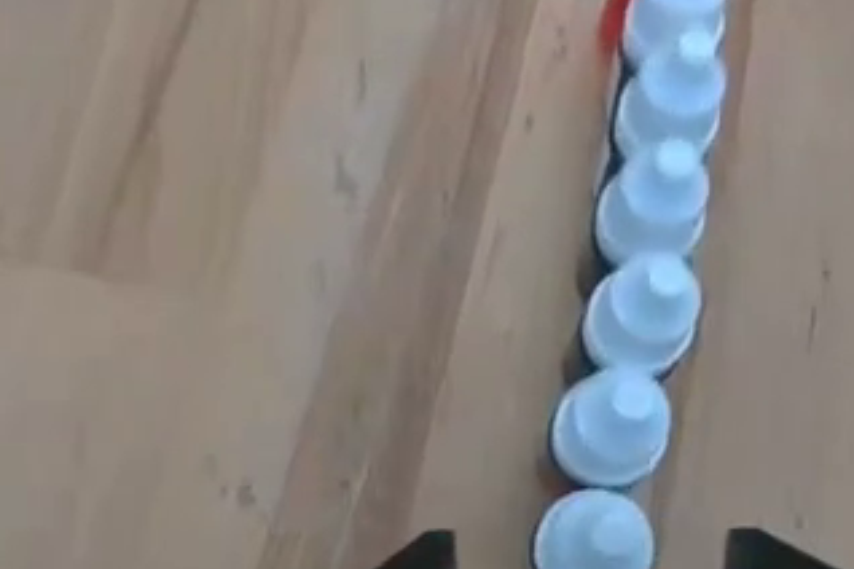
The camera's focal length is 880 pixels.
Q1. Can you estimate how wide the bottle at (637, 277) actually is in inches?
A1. 0.6 inches

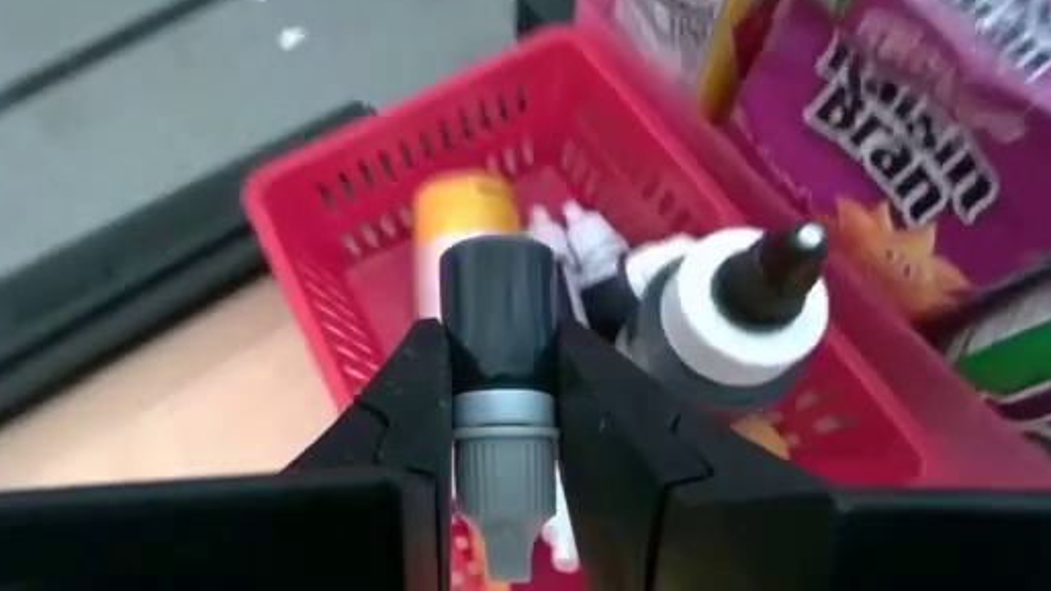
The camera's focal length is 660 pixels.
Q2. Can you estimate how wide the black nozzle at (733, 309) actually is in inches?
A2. 0.5 inches

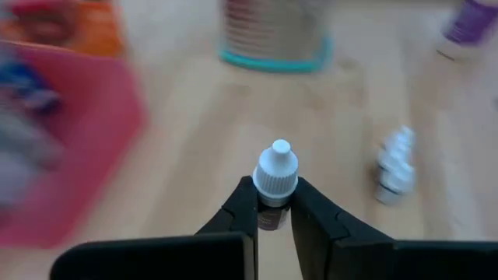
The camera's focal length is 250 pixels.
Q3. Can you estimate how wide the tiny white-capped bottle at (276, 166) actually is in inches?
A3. 0.6 inches

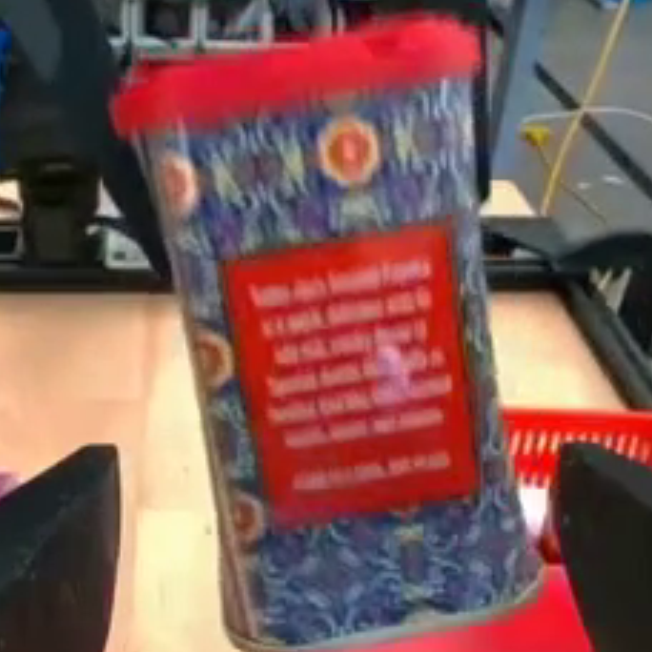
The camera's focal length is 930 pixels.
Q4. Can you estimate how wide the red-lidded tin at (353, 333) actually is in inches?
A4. 1.5 inches

